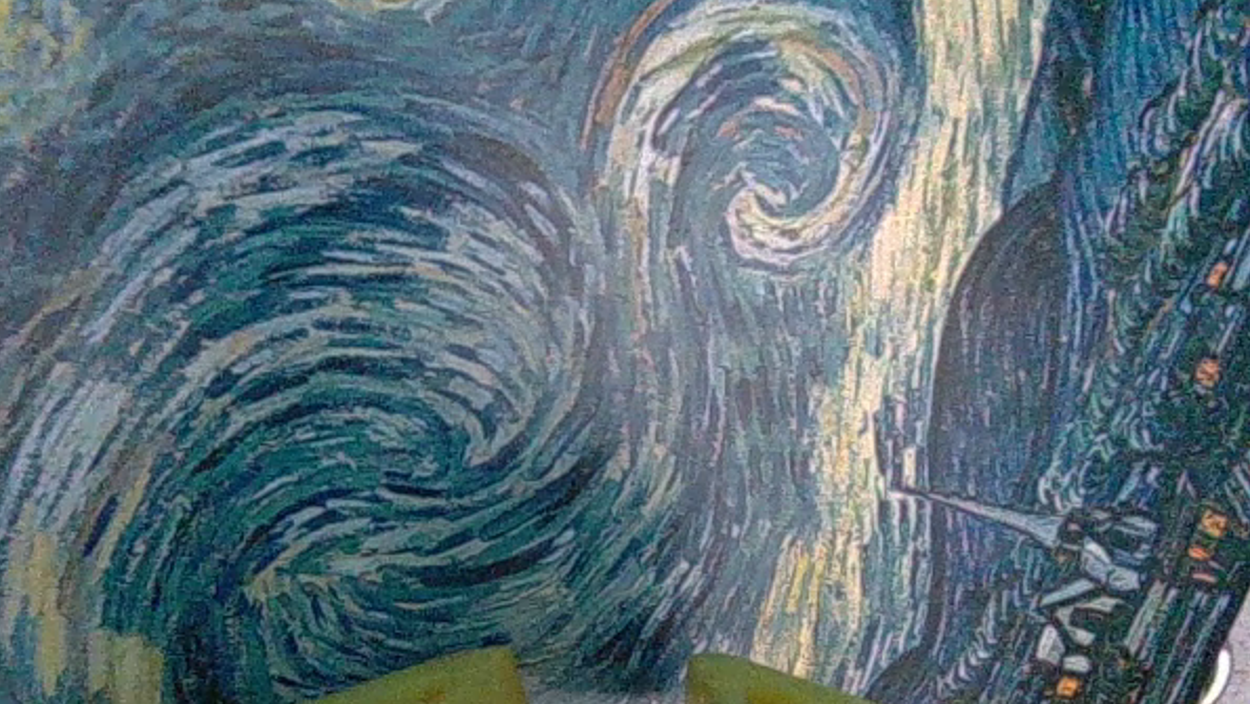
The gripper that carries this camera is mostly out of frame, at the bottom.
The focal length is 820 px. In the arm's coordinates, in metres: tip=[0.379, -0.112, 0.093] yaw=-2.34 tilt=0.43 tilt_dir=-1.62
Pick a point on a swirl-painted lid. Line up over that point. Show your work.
Swirl-painted lid: at (433, 314)
Going straight down, the gripper lands at: (590, 696)
Offset right in the picture: about -0.017 m
Offset up in the picture: about 0.045 m
Picture right, in the arm's axes = (cos(yaw), sin(yaw)) = (cos(-2.34), sin(-2.34)) = (-0.696, -0.718)
Picture up, in the arm's axes = (-sin(yaw), cos(yaw)) = (0.718, -0.696)
Move = offset right * picture right + offset up * picture up = -0.017 * (-0.696, -0.718) + 0.045 * (0.718, -0.696) = (0.044, -0.019) m
Target = tip + move = (0.379, -0.112) + (0.044, -0.019) = (0.423, -0.131) m
Distance to move = sqrt(0.044^2 + (-0.019)^2) = 0.048 m
Lined up before the move (within 0.02 m)? 0.048 >= 0.02, so no
